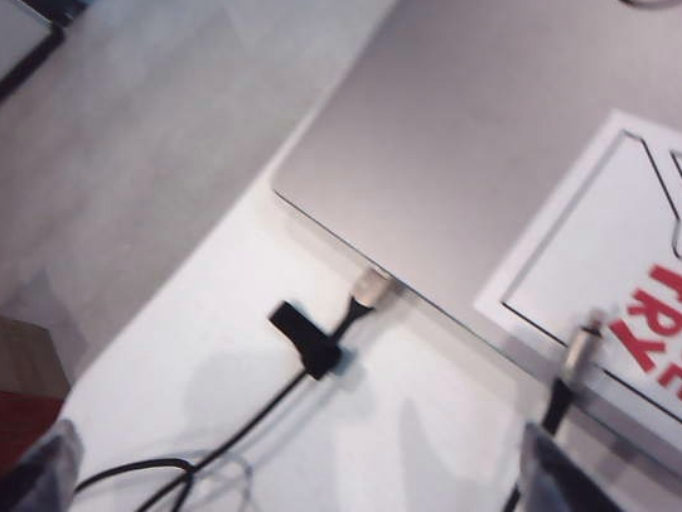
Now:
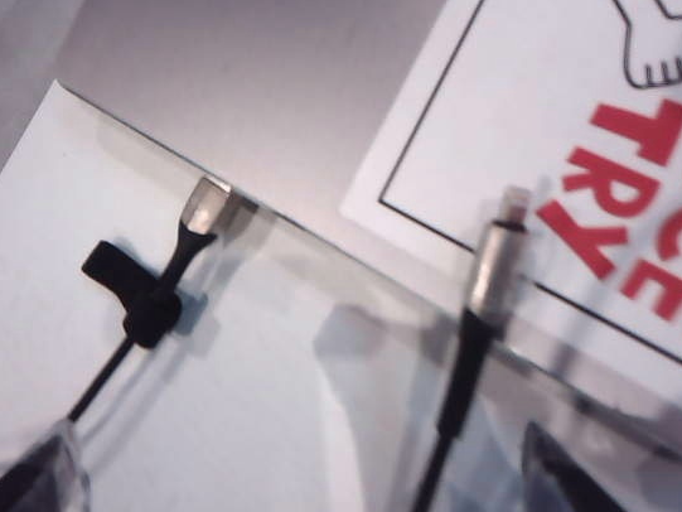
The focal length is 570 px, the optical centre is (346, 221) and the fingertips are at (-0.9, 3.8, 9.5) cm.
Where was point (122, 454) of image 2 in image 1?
[281, 455]
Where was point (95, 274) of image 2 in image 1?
[277, 323]
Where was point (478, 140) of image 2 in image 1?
[573, 274]
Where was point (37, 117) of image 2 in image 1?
[239, 204]
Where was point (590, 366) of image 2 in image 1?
[635, 426]
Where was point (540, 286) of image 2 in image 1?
[606, 372]
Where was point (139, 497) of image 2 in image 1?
[290, 487]
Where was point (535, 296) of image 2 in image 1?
[602, 378]
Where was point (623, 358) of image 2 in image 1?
[655, 423]
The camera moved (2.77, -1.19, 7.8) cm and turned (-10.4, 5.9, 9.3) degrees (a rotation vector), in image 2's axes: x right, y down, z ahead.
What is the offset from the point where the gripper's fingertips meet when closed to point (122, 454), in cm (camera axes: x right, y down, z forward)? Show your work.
Same point in image 1: (281, 455)
Lens distortion: small
With the camera's turn undone = (281, 455) rotated by (10.4, -5.9, -9.3) degrees = (255, 355)
Shift in x = 255 - 122 = 133 px
Pixels from centre = 255 - 346 = -91 px
Depth = (focal length × move right - pixels from centre × move ahead) / shift = (570 × 2.77 - (-91) × 7.8) / 133 = (1578.9 - (-709.8)) / 133 = 2288.7 / 133 = 17.2 cm
Right of the camera = (x - centre x) × depth / focal length = (122 - 346) × 17.2 / 570 = -6.8 cm
Down from the camera = (y - centre y) × depth / focal length = (454 - 221) × 17.2 / 570 = 7.0 cm
From the fingertips = (right, down, depth) - fingertips = (-6.8, 7.0, 17.2) - (-0.9, 3.8, 9.5) = (-5.9, 3.2, 7.7) cm
Between the fingers? no
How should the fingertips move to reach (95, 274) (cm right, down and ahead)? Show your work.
Same point in image 1: (277, 323)
Lens distortion: small
With the camera's turn undone = (277, 323) rotated by (10.4, -5.9, -9.3) degrees = (227, 234)
Shift in x = 227 - 95 = 132 px
Pixels from centre = 227 - 346 = -119 px
Depth = (focal length × move right - pixels from centre × move ahead) / shift = (570 × 2.77 - (-119) × 7.8) / 132 = (1578.9 - (-928.2)) / 132 = 2507.1 / 132 = 19.0 cm
Right of the camera = (x - centre x) × depth / focal length = (95 - 346) × 19.0 / 570 = -8.4 cm
Down from the camera = (y - centre y) × depth / focal length = (274 - 221) × 19.0 / 570 = 1.8 cm
From the fingertips = (right, down, depth) - fingertips = (-8.4, 1.8, 19.0) - (-0.9, 3.8, 9.5) = (-7.5, -2.0, 9.5) cm
Between the fingers? no
